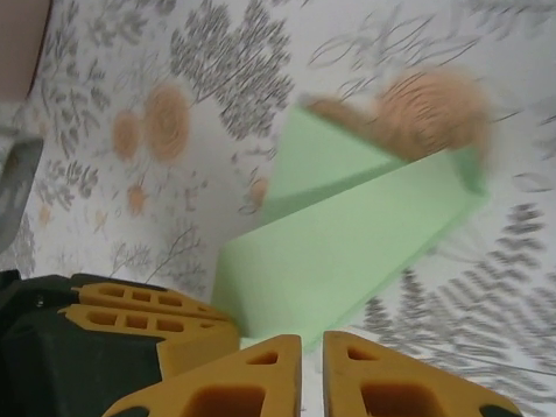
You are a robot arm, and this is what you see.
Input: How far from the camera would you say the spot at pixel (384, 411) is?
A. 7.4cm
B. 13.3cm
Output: A
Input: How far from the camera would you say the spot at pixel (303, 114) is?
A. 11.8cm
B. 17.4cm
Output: B
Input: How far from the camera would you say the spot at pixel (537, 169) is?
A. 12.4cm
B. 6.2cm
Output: A
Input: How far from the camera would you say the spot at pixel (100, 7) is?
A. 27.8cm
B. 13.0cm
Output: A
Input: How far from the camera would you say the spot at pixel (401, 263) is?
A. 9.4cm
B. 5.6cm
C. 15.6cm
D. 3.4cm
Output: C
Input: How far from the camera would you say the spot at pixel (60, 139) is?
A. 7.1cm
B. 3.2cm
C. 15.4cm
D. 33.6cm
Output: D
